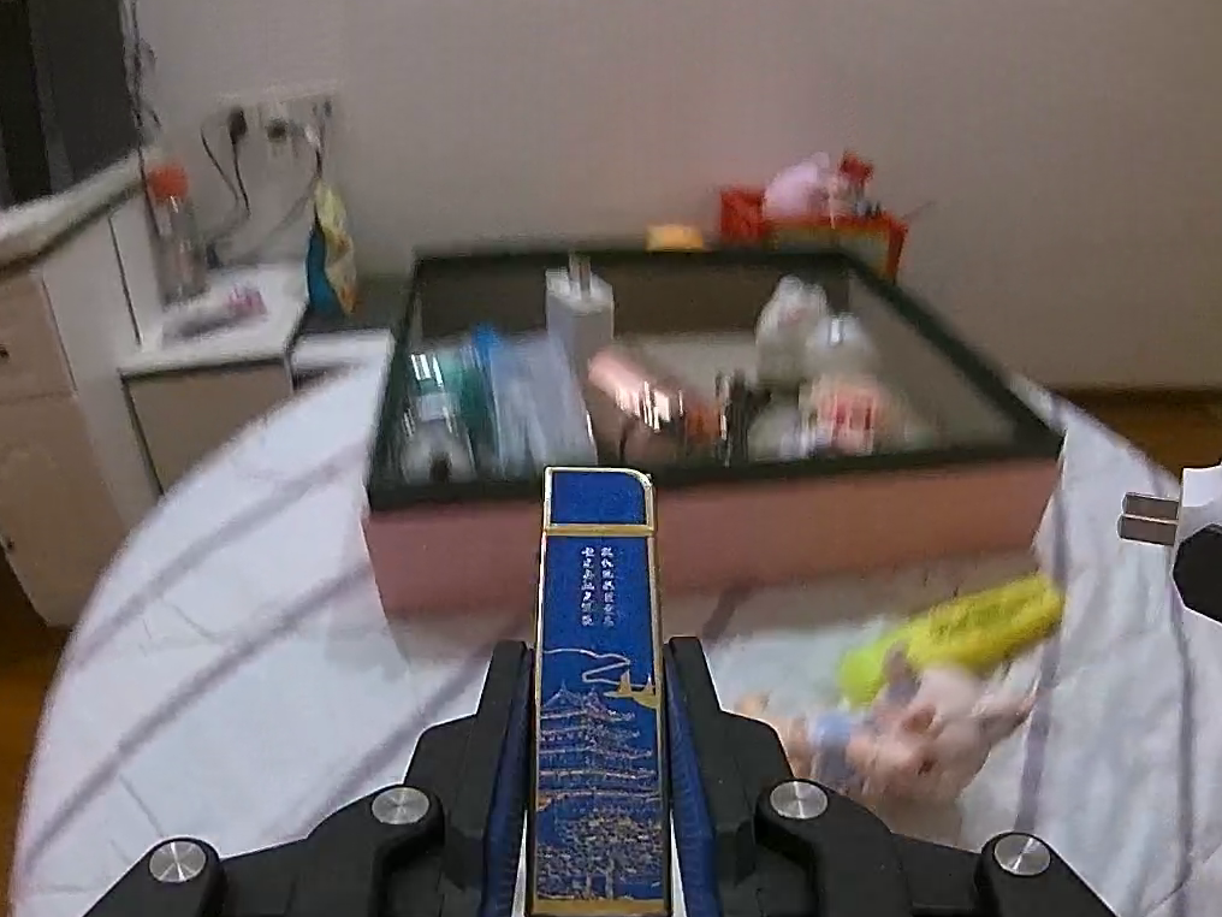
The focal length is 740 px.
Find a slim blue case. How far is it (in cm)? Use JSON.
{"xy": [598, 703], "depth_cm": 10.0}
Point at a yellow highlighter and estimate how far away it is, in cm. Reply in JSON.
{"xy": [956, 637], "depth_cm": 23.1}
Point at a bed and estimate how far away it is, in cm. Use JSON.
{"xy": [271, 679], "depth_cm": 22.5}
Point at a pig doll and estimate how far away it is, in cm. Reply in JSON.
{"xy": [908, 727], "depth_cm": 17.2}
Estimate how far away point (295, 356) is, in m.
1.085
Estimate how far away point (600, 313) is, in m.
0.364
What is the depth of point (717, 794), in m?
0.077
